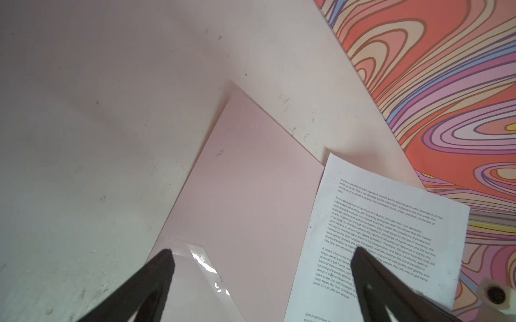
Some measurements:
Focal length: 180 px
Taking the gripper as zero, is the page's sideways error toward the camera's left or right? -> Right.
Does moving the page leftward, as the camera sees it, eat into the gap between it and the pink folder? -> Yes.
